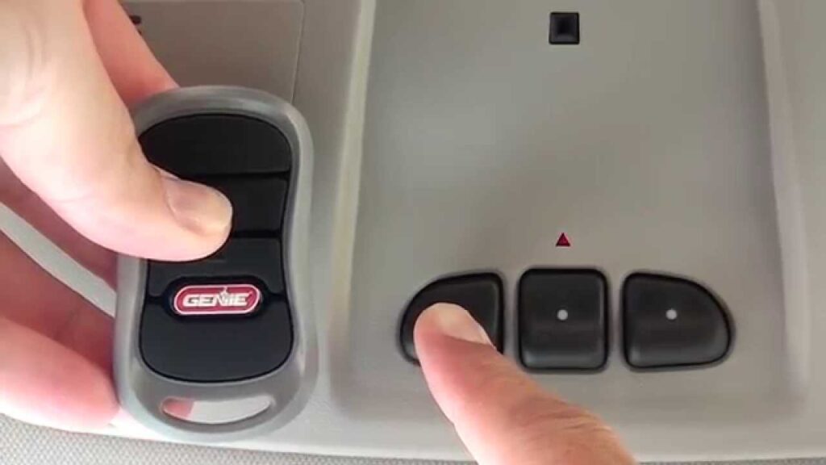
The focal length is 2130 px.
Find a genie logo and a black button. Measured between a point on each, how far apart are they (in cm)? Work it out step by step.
Genie logo: at (216, 299), depth: about 45.7 cm
Black button: at (217, 145), depth: about 47.0 cm
Difference across the image: about 3.4 cm
Depth difference = 47.0 - 45.7 = 1.3 cm
Total distance = sqrt(difference across the image^2 + depth difference^2) = sqrt(3.4^2 + 1.3^2) = 3.6 cm
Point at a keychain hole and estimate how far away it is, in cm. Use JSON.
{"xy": [215, 409], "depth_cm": 46.3}
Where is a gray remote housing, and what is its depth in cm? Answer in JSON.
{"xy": [298, 287], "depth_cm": 46.1}
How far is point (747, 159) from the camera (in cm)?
48.0
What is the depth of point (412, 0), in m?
0.508
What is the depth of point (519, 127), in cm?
48.7
